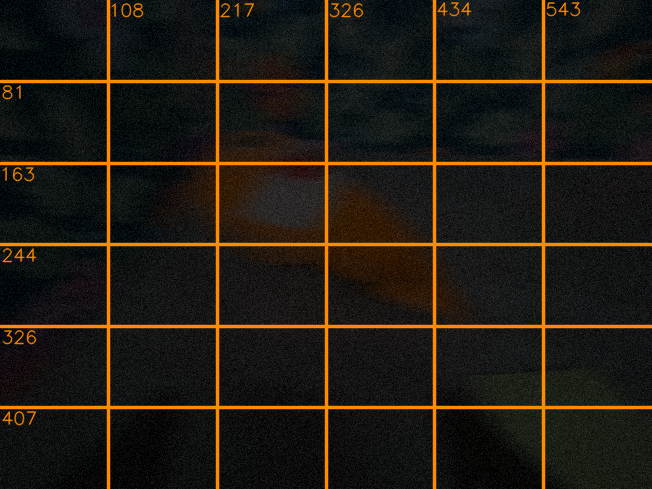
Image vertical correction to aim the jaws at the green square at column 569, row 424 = Down.
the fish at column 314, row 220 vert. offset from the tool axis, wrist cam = 1.5 cm up.
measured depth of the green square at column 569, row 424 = 14.9 cm.
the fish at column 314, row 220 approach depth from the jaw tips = 12.2 cm.
